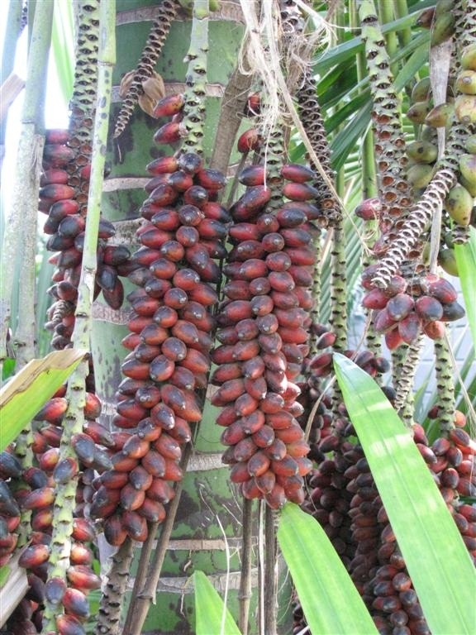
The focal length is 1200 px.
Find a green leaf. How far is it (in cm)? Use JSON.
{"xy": [321, 577], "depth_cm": 113.0}
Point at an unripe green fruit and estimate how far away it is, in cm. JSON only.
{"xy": [459, 204], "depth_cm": 119.9}
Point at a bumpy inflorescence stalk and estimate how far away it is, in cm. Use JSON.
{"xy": [414, 226], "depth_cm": 116.0}
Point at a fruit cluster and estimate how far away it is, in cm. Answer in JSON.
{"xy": [164, 344], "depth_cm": 119.2}
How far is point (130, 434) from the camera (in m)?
1.224
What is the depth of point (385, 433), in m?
1.166
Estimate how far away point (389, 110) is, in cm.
126.7
